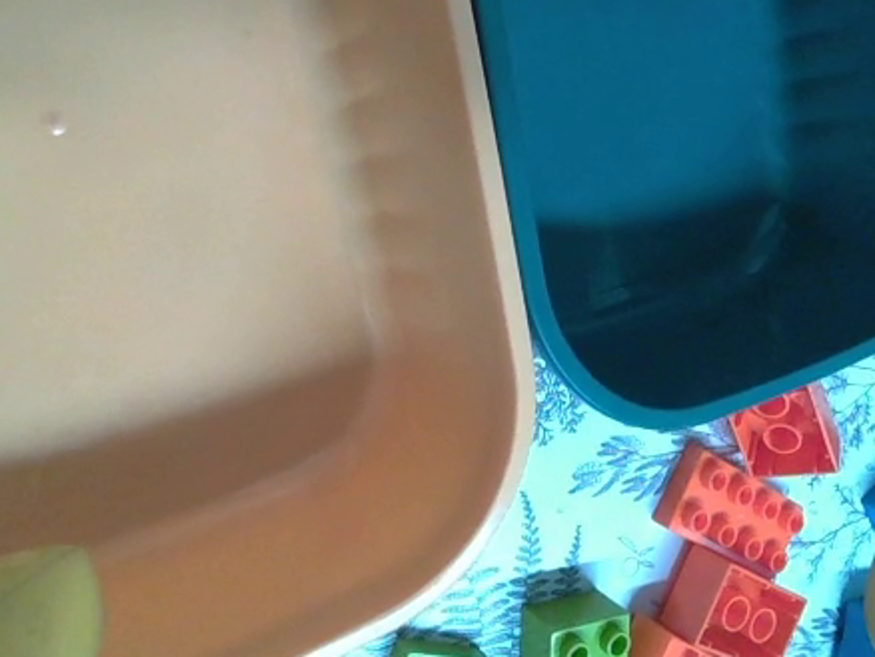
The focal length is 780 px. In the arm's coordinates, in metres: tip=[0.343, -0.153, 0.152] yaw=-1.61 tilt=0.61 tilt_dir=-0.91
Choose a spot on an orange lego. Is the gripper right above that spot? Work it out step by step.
Orange lego: pixel (714, 504)
Going straight down, the gripper lands at: (251, 388)
Gap right in the image ≈ 0.165 m
Gap up in the image ≈ -0.061 m
Image right, in the arm's axes = (cos(yaw), sin(yaw)) = (cos(-1.61), sin(-1.61)) = (-0.039, -0.999)
Image up, in the arm's axes = (-sin(yaw), cos(yaw)) = (0.999, -0.039)
Move = gap right × image right + gap up × image up = 0.165 × (-0.039, -0.999) + (-0.061) × (0.999, -0.039) = (-0.067, -0.162) m
Target = tip + move = (0.343, -0.153) + (-0.067, -0.162) = (0.276, -0.315) m
Length of the move = √((-0.067)² + (-0.162)²) = 0.175 m
Lined up (within 0.02 m)? 0.175 ≥ 0.02, so no
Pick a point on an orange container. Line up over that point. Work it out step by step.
Orange container: pixel (176, 314)
Going straight down, the gripper lands at: (251, 388)
Gap right in the image ≈ -0.019 m
Gap up in the image ≈ 0.021 m
Image right, in the arm's axes = (cos(yaw), sin(yaw)) = (cos(-1.61), sin(-1.61)) = (-0.039, -0.999)
Image up, in the arm's axes = (-sin(yaw), cos(yaw)) = (0.999, -0.039)
Move = gap right × image right + gap up × image up = -0.019 × (-0.039, -0.999) + 0.021 × (0.999, -0.039) = (0.022, 0.018) m
Target = tip + move = (0.343, -0.153) + (0.022, 0.018) = (0.365, -0.135) m
Length of the move = √(0.022² + 0.018²) = 0.028 m
Lined up before the move (within 0.02 m)? 0.028 ≥ 0.02, so no
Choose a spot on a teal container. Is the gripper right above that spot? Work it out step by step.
Teal container: pixel (718, 0)
Going straight down, the gripper lands at: (251, 388)
Gap right in the image ≈ 0.163 m
Gap up in the image ≈ 0.120 m
Image right, in the arm's axes = (cos(yaw), sin(yaw)) = (cos(-1.61), sin(-1.61)) = (-0.039, -0.999)
Image up, in the arm's axes = (-sin(yaw), cos(yaw)) = (0.999, -0.039)
Move = gap right × image right + gap up × image up = 0.163 × (-0.039, -0.999) + 0.120 × (0.999, -0.039) = (0.114, -0.168) m
Target = tip + move = (0.343, -0.153) + (0.114, -0.168) = (0.457, -0.321) m
Length of the move = √(0.114² + (-0.168)²) = 0.203 m
Lined up (within 0.02 m)? 0.203 ≥ 0.02, so no
